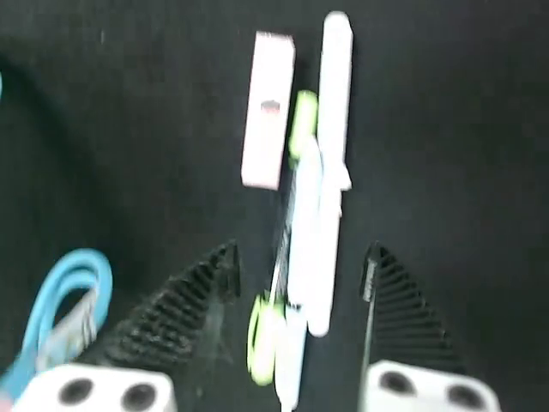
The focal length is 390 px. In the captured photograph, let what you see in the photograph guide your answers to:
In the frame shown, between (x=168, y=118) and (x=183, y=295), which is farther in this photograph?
(x=168, y=118)

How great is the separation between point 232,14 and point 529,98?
0.460 feet

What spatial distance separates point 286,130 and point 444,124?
0.241ft

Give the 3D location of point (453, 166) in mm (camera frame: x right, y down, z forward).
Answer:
(87, -17, 185)

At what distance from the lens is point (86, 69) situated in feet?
0.596

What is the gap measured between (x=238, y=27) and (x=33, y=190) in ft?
0.419

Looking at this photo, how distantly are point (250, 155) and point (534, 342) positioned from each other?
0.178 metres

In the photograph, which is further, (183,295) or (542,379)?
(542,379)

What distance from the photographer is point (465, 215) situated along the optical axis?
0.190m

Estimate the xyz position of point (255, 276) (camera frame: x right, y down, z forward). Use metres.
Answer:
(-0.007, 0.039, 0.200)

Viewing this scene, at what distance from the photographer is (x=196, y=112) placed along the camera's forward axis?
18.4 centimetres

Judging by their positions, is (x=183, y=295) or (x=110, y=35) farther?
(x=110, y=35)

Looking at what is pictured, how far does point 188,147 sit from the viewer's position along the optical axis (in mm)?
187

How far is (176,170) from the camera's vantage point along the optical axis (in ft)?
0.622

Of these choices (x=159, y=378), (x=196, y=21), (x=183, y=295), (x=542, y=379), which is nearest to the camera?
(x=159, y=378)

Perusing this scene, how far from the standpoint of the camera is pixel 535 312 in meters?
0.200

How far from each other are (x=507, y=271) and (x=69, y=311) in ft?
0.741

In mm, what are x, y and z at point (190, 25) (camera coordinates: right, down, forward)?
(-36, -80, 176)

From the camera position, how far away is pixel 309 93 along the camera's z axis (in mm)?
180

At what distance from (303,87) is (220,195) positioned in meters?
0.064

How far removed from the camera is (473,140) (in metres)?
0.182

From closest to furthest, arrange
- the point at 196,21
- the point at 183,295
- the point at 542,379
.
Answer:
the point at 183,295 → the point at 196,21 → the point at 542,379

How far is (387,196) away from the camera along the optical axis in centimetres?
19.0
